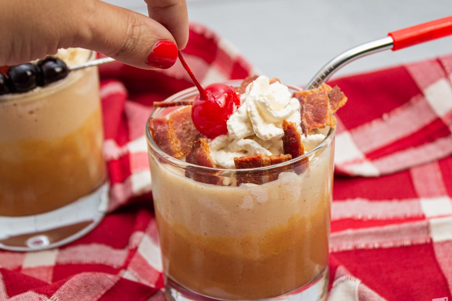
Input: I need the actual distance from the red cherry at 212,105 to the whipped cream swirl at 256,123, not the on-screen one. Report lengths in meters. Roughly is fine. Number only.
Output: 0.02
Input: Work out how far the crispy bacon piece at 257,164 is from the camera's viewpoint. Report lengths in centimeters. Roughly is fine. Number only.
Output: 38
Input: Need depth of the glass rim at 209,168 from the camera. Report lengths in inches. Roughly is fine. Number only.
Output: 15
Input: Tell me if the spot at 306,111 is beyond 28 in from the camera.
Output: No
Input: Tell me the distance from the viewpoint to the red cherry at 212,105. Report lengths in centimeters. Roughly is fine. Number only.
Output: 39
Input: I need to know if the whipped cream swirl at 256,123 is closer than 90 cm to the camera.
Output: Yes
